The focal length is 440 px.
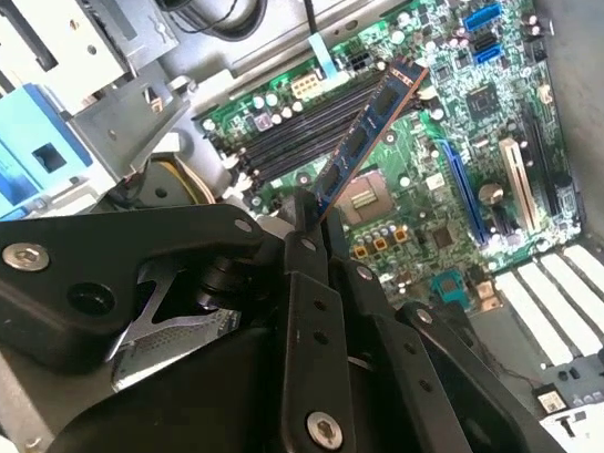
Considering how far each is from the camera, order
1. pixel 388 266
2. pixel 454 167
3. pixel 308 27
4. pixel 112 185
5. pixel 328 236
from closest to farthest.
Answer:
pixel 328 236, pixel 112 185, pixel 308 27, pixel 454 167, pixel 388 266

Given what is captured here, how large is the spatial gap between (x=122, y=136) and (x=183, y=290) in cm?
14.6

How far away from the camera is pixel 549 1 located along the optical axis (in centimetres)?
28.0

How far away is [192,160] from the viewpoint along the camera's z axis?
13.97 inches

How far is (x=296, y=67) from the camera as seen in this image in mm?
312

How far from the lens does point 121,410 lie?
59 mm

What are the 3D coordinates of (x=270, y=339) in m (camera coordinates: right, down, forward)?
(-0.006, 0.022, 0.086)

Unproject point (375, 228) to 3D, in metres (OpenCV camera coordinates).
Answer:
(0.063, 0.002, 0.378)

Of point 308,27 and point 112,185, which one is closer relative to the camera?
point 112,185

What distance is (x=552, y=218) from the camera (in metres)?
0.38

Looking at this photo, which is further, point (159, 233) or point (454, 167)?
point (454, 167)

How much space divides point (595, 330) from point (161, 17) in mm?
361

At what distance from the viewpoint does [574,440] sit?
0.27 metres

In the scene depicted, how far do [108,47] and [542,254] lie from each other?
0.38 meters

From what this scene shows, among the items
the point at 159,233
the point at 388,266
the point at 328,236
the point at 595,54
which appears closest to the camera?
the point at 159,233

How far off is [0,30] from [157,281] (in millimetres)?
144

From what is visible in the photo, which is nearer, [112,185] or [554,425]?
[112,185]

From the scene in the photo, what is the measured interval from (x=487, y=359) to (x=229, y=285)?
255 millimetres

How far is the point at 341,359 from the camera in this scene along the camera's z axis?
7.9 cm

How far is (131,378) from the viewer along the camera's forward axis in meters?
0.26

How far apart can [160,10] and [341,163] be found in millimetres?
180

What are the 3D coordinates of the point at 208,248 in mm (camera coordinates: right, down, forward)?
(-21, 5, 98)

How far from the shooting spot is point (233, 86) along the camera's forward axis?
12.86 inches
